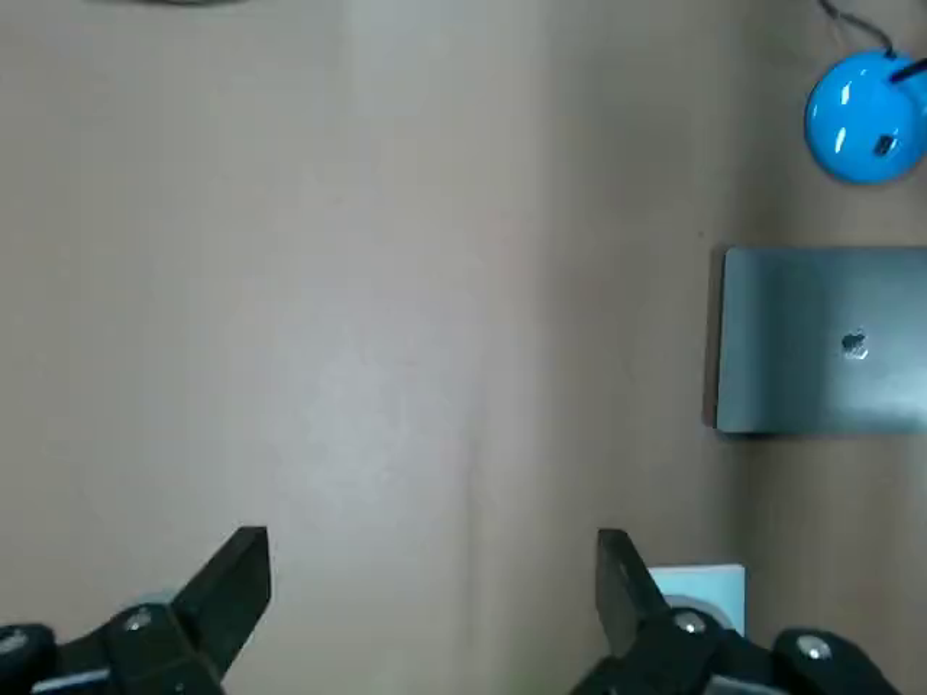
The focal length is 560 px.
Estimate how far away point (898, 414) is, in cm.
64.6
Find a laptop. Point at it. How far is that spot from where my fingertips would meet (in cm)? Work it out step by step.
Where the fingertips would meet: at (436, 537), depth ≈ 15.6 cm
Laptop: at (821, 355), depth ≈ 63.8 cm
Forward = object depth − fingertip depth = 63.8 − 15.6 = 48.2 cm
Right of the fingertips ≈ 41.5 cm
Down from the fingertips ≈ -5.1 cm
Total distance = √(forward² + right² + down²) = √(48.2² + 41.5² + (-5.1)²) = 63.8 cm
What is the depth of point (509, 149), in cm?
62.2
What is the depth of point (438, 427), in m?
0.654
